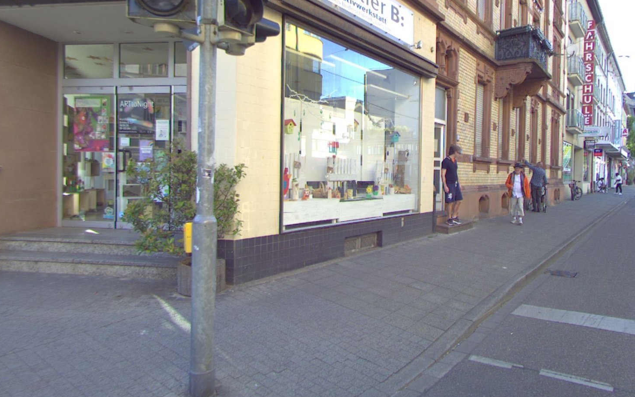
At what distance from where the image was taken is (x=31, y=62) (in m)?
6.35

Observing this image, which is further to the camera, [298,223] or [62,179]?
[62,179]

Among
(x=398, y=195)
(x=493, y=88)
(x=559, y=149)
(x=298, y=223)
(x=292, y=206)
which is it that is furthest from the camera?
(x=559, y=149)

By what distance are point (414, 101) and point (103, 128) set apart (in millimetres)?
5668

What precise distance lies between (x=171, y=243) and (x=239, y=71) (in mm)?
2196

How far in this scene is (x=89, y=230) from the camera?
20.7 ft

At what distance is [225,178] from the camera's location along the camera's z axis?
493 cm

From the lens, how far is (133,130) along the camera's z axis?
664cm

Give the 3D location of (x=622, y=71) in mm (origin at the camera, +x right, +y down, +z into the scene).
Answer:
(36591, -14567, 49486)

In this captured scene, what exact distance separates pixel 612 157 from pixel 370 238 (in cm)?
4855

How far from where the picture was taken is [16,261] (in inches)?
218

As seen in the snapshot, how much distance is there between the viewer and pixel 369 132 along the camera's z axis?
840cm

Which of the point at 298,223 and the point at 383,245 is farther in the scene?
the point at 383,245

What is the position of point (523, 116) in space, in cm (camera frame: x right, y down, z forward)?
(793, -302, 1610)

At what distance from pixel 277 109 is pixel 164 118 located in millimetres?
1701

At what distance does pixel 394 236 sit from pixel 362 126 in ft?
6.92

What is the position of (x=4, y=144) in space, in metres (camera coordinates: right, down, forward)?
(-4.21, -0.70, 6.01)

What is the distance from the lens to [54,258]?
17.8ft

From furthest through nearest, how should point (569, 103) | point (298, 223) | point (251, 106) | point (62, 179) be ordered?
point (569, 103)
point (62, 179)
point (298, 223)
point (251, 106)

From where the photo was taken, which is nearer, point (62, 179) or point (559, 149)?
point (62, 179)

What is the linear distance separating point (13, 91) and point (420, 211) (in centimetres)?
704

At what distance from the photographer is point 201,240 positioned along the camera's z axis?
15.7ft

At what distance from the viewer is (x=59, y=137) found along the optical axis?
781 cm
